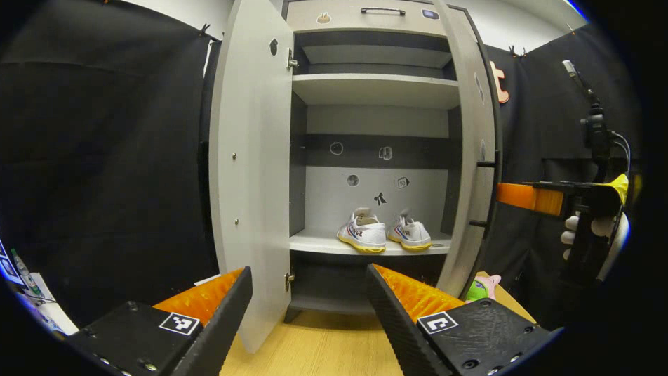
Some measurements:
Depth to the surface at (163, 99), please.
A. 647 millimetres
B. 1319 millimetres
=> A
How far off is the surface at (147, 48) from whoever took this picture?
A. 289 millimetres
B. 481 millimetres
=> B
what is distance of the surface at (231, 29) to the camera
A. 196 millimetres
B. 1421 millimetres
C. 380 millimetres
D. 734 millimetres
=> A
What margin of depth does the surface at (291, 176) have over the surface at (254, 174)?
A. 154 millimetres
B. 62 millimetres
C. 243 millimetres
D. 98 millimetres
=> C
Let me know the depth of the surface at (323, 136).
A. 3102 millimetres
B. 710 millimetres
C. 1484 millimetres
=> B
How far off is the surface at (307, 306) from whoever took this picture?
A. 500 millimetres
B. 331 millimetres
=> A
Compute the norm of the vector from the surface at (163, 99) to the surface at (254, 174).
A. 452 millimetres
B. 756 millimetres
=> B
